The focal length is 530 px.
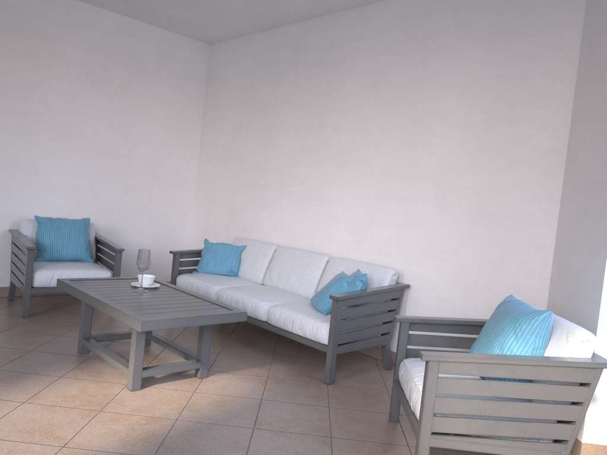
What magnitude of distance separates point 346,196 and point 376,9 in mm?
1569

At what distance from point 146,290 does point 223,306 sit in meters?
0.61

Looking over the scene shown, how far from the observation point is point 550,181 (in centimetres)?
330

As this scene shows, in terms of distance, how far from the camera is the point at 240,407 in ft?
9.72

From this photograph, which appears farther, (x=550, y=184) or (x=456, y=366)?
(x=550, y=184)

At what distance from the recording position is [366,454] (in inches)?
101

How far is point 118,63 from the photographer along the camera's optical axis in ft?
17.8

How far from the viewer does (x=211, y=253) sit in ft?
16.5

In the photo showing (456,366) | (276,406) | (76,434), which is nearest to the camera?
(456,366)

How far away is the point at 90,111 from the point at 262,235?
2.14 m

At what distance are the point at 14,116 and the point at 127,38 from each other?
1407 millimetres

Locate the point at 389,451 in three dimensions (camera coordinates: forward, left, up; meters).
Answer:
(2.61, -0.43, -1.11)

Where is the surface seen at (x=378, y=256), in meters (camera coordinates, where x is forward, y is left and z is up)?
(4.24, -0.61, -0.23)

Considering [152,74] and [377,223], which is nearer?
[377,223]

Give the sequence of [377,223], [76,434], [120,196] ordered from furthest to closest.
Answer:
[120,196]
[377,223]
[76,434]

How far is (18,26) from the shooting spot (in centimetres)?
477

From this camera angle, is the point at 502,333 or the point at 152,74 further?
the point at 152,74

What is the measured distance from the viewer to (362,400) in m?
3.27

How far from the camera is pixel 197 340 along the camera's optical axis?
4.19 meters

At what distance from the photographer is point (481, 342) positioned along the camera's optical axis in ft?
8.67

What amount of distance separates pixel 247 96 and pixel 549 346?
13.5 feet

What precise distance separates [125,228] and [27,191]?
104 centimetres

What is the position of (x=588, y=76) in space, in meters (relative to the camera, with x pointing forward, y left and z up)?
(3.06, -1.66, 0.88)
